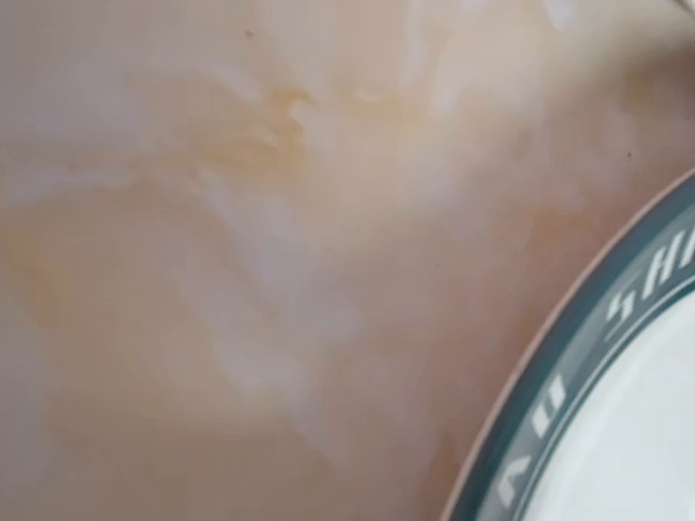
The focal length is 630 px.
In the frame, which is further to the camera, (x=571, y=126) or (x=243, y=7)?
(x=571, y=126)

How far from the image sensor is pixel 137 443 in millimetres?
89

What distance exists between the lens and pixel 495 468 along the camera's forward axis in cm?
8.5

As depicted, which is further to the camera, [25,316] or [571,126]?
[571,126]

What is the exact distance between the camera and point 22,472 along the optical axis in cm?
8.4

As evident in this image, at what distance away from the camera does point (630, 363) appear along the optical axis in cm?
11.5

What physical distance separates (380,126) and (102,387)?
0.161 feet

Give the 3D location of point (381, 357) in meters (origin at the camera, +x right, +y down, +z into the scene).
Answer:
(0.006, 0.014, 0.100)

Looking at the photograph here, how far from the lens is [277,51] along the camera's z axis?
0.090 m

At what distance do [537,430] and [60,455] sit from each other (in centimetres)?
6.3

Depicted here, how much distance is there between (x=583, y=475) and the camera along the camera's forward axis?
114 millimetres

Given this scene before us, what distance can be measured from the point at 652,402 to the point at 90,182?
0.341ft

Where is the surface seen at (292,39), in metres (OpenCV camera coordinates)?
(-0.006, -0.027, 0.091)

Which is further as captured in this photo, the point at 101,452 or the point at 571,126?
the point at 571,126

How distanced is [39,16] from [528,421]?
0.074m

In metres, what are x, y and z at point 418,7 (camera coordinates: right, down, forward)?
(0.011, -0.035, 0.097)

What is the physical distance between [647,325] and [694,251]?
0.016 meters

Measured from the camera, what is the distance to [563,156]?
0.110 m

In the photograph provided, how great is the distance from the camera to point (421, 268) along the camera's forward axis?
0.100m

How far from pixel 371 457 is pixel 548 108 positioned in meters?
0.063

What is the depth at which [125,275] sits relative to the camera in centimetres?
8.6
